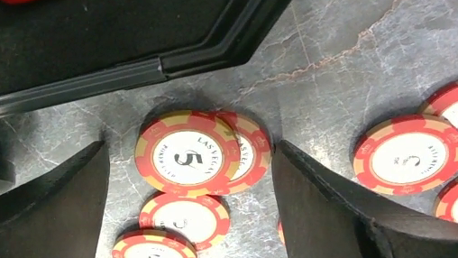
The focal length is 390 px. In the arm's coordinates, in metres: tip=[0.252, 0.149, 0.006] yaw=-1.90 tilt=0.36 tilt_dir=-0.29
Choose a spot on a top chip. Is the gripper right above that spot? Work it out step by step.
Top chip: pixel (187, 148)
Going straight down, the gripper lands at: (190, 148)
Error right in the image ~ -0.001 m
Error up in the image ~ 0.003 m
Image right, in the arm's axes = (cos(yaw), sin(yaw)) = (cos(-1.90), sin(-1.90)) = (-0.323, -0.946)
Image up, in the arm's axes = (-sin(yaw), cos(yaw)) = (0.946, -0.323)
Move = error right * image right + error up * image up = -0.001 * (-0.323, -0.946) + 0.003 * (0.946, -0.323) = (0.003, 0.000) m
Goal = tip + move = (0.252, 0.149) + (0.003, 0.000) = (0.255, 0.149) m
Distance to move = sqrt(0.003**2 + 0.000**2) = 0.003 m
Lined up (within 0.02 m)? 0.003 < 0.02, so yes
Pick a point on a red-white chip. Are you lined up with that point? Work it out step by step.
Red-white chip: pixel (187, 216)
Going straight down, the gripper lands at: (190, 148)
Error right in the image ~ -0.001 m
Error up in the image ~ -0.036 m
Image right, in the arm's axes = (cos(yaw), sin(yaw)) = (cos(-1.90), sin(-1.90)) = (-0.323, -0.946)
Image up, in the arm's axes = (-sin(yaw), cos(yaw)) = (0.946, -0.323)
Move = error right * image right + error up * image up = -0.001 * (-0.323, -0.946) + (-0.036) * (0.946, -0.323) = (-0.034, 0.013) m
Goal = tip + move = (0.252, 0.149) + (-0.034, 0.013) = (0.218, 0.162) m
Distance to move = sqrt((-0.034)**2 + 0.013**2) = 0.036 m
Lined up (within 0.02 m)? 0.036 >= 0.02, so no
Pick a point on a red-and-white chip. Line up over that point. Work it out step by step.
Red-and-white chip: pixel (410, 149)
Going straight down, the gripper lands at: (190, 148)
Error right in the image ~ 0.083 m
Error up in the image ~ 0.003 m
Image right, in the arm's axes = (cos(yaw), sin(yaw)) = (cos(-1.90), sin(-1.90)) = (-0.323, -0.946)
Image up, in the arm's axes = (-sin(yaw), cos(yaw)) = (0.946, -0.323)
Move = error right * image right + error up * image up = 0.083 * (-0.323, -0.946) + 0.003 * (0.946, -0.323) = (-0.024, -0.079) m
Goal = tip + move = (0.252, 0.149) + (-0.024, -0.079) = (0.228, 0.070) m
Distance to move = sqrt((-0.024)**2 + (-0.079)**2) = 0.083 m
Already lined up (within 0.02 m)? 0.083 >= 0.02, so no
